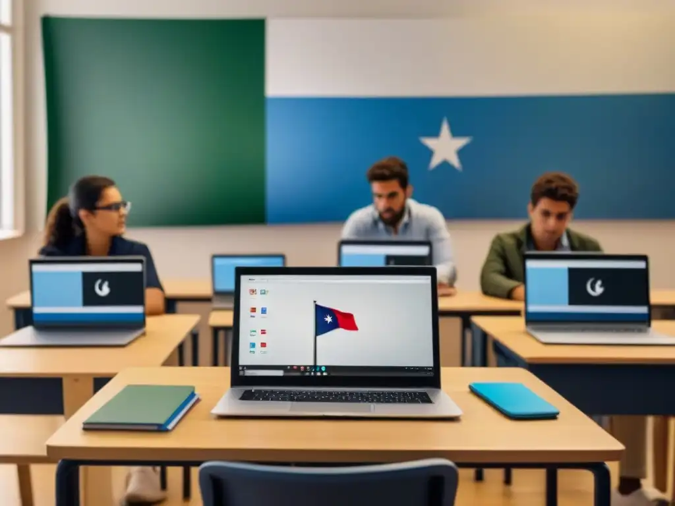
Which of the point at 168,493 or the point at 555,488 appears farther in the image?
the point at 168,493

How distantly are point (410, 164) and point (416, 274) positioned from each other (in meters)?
3.03

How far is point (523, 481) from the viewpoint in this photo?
2.80 metres

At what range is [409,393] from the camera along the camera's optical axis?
5.22 feet

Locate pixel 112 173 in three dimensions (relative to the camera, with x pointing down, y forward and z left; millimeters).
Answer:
(-550, 4488, 1558)

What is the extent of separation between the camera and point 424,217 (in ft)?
12.4

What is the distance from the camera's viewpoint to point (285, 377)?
1606 mm

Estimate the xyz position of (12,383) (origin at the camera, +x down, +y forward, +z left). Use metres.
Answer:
(0.40, 1.99, 1.00)

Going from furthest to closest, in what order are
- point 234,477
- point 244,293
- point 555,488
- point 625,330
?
point 625,330
point 555,488
point 244,293
point 234,477

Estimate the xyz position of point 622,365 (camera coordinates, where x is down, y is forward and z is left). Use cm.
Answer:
(37, 214, -94)

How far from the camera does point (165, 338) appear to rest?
7.78 ft

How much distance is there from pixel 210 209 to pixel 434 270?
10.4 ft

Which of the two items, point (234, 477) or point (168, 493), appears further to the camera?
point (168, 493)

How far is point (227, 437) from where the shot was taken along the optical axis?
53.6 inches

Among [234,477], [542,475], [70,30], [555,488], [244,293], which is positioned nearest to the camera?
[234,477]

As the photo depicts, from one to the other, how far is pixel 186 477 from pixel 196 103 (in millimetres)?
2722

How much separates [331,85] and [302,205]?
0.85 meters

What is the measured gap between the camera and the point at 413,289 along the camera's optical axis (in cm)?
162

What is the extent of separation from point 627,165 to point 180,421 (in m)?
4.03

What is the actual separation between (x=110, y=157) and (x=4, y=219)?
0.84 metres

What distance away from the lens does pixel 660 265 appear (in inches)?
185

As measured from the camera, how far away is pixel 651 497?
103 inches

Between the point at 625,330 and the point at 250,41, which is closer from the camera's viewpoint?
the point at 625,330
